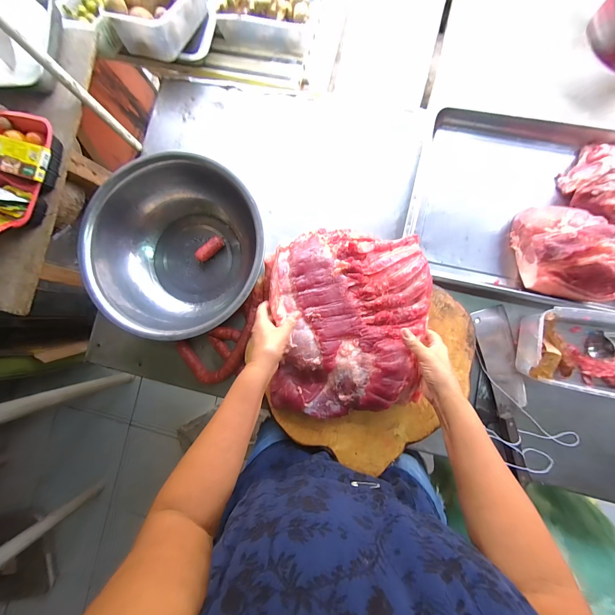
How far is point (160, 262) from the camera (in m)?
0.53
